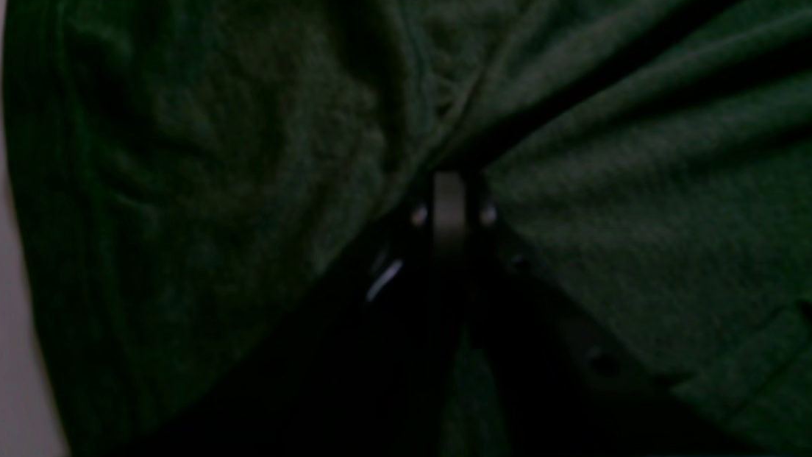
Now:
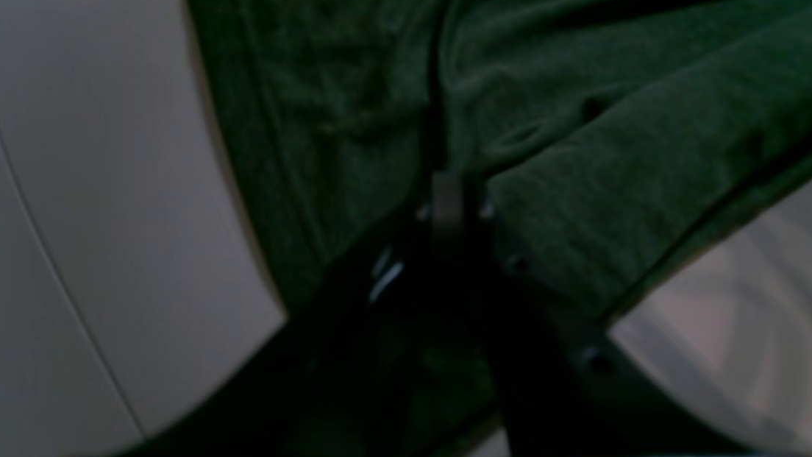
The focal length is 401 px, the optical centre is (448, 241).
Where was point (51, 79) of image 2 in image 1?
out of view
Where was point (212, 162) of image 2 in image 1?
[56, 437]
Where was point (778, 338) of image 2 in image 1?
out of view
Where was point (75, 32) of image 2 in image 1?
out of view
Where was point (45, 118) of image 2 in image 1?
out of view
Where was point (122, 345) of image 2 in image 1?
out of view
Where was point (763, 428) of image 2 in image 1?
out of view
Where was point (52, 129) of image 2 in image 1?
out of view
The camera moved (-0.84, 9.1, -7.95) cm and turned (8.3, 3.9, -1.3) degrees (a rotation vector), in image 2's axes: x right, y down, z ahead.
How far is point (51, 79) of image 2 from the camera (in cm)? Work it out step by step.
Match in image 1: out of view, so can't triangulate
Estimated depth ≈ 15.9 cm
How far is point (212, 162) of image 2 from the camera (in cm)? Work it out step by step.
Match in image 1: (56, 437)
Lens distortion: too large to triangulate
Estimated depth ≈ 16.1 cm
